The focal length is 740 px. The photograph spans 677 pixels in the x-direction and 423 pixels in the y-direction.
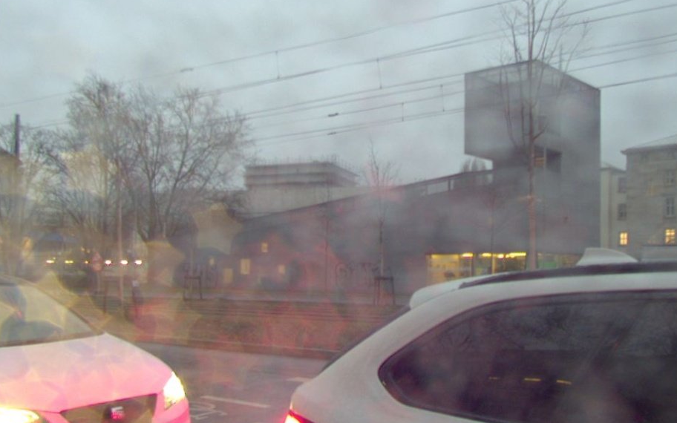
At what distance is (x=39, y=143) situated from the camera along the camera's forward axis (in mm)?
73953

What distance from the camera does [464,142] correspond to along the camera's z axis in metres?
45.8

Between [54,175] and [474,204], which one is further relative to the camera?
[54,175]

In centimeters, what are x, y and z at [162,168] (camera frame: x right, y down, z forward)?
(-1753, -408, 7368)

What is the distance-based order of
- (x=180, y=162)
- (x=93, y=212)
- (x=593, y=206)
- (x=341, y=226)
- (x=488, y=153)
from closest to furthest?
(x=488, y=153) → (x=593, y=206) → (x=341, y=226) → (x=93, y=212) → (x=180, y=162)

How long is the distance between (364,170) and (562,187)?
74.2 ft

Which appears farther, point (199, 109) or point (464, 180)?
point (199, 109)

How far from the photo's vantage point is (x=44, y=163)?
246 ft

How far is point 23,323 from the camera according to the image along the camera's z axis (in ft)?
20.0

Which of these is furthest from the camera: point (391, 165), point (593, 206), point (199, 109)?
point (199, 109)

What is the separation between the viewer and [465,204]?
45528 millimetres

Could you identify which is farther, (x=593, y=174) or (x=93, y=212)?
(x=93, y=212)

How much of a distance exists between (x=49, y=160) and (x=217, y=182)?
16.8 m

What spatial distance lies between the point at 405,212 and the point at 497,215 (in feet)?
22.0

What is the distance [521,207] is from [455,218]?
14.5 feet

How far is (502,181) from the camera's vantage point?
44.0 metres

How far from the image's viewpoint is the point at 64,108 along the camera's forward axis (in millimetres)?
76806

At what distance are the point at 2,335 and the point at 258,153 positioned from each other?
74.0m

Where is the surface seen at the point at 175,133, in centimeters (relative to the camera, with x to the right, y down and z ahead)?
(-1604, -737, 7303)

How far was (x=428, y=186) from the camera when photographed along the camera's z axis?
156 feet

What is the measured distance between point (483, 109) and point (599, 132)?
9.80 meters

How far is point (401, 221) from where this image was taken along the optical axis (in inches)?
1918

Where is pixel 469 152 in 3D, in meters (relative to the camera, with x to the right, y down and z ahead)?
(7.96, -3.47, 45.61)
